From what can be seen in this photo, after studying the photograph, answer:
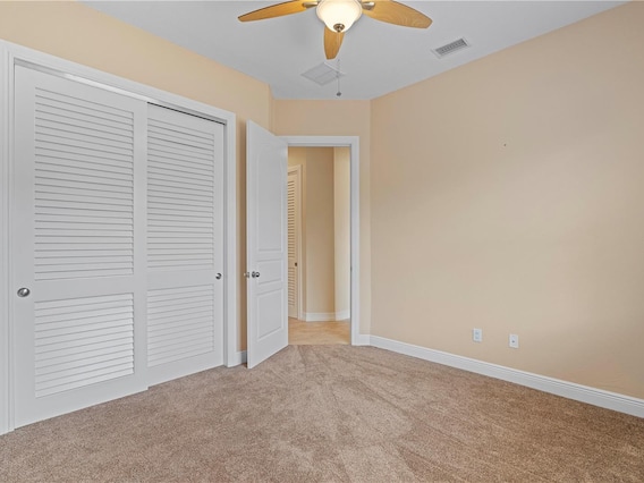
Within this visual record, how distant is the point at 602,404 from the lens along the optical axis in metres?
2.55

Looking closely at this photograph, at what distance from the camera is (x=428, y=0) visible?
7.86ft

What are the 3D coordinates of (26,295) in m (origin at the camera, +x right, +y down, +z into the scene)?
(-1.81, 0.33, 2.32)

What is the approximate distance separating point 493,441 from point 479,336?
1250 mm

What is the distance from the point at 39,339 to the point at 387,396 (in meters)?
2.34

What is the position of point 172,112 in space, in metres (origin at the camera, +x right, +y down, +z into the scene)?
(-1.22, -1.05, 3.08)

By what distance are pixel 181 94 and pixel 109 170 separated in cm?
89

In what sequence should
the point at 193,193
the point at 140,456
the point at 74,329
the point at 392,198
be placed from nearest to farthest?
the point at 140,456
the point at 74,329
the point at 193,193
the point at 392,198

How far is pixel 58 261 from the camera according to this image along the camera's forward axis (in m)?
2.45

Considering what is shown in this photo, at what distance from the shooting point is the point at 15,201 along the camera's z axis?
227 cm

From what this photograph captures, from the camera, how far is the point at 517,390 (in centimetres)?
284

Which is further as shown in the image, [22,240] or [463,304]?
[463,304]

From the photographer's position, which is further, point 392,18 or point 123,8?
point 123,8

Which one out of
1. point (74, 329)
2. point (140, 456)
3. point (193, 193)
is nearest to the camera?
point (140, 456)

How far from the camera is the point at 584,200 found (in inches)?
104

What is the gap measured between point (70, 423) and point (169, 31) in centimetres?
278

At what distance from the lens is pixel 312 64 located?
10.8 feet

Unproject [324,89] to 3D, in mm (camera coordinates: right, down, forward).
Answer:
(30, -1536, 3785)

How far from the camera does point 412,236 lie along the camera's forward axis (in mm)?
3756

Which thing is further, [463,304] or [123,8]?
[463,304]

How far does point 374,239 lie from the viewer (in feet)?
13.5

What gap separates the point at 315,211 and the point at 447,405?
3389 mm

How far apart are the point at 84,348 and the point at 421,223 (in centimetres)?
296
